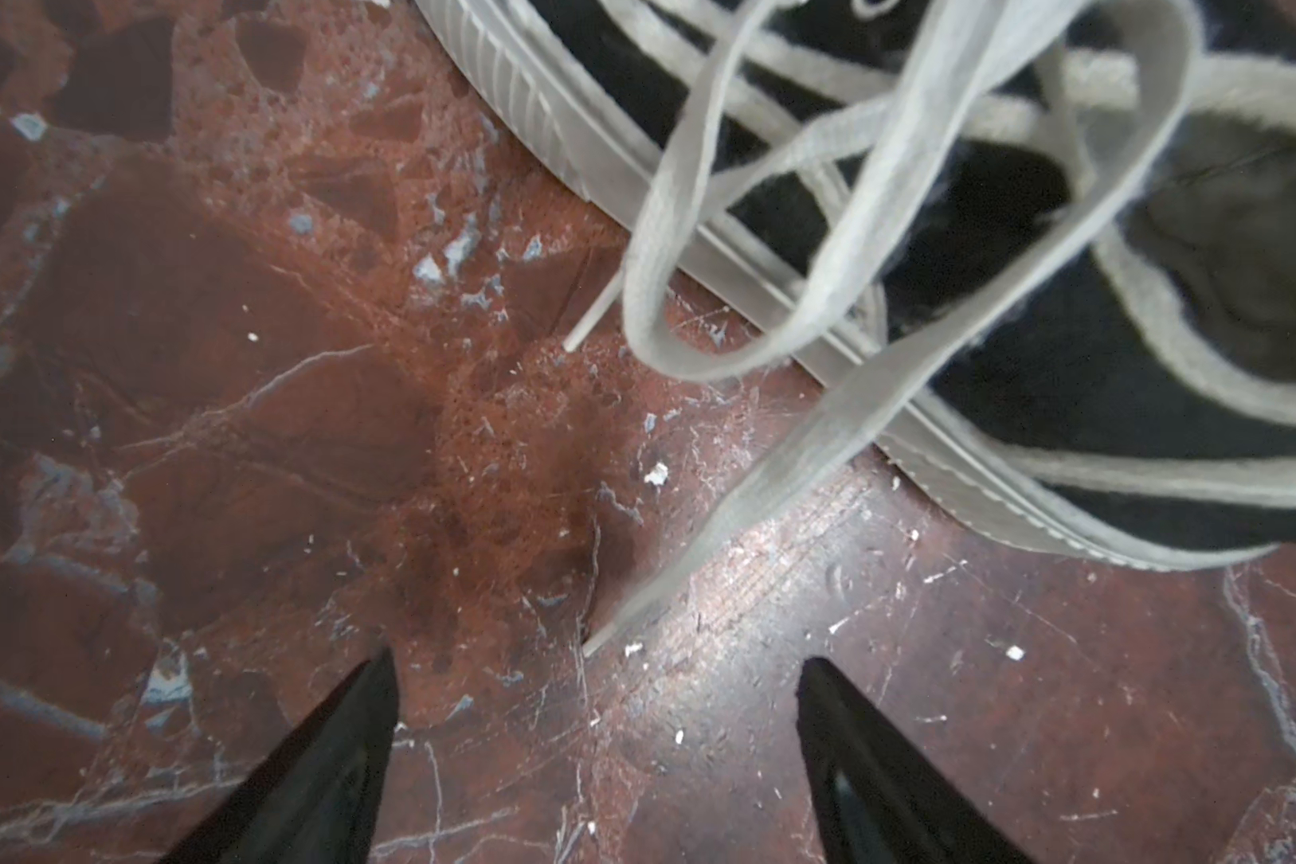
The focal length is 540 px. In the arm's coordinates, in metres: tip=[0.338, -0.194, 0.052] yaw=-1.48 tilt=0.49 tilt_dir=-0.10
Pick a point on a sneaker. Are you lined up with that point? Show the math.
Sneaker: pixel (1016, 192)
Spot straight below the gripper: (574, 603)
Error right in the picture ≈ 0.057 m
Error up in the picture ≈ 0.076 m
Picture right, in the arm's axes = (cos(yaw), sin(yaw)) = (cos(-1.48), sin(-1.48)) = (0.091, -0.996)
Picture up, in the arm's axes = (-sin(yaw), cos(yaw)) = (0.996, 0.091)
Move = error right × picture right + error up × picture up = 0.057 × (0.091, -0.996) + 0.076 × (0.996, 0.091) = (0.081, -0.050) m
Goal = tip + move = (0.338, -0.194) + (0.081, -0.050) = (0.419, -0.244) m
Length of the move = √(0.081² + (-0.050)²) = 0.095 m
Lined up (within 0.02 m)? 0.095 ≥ 0.02, so no
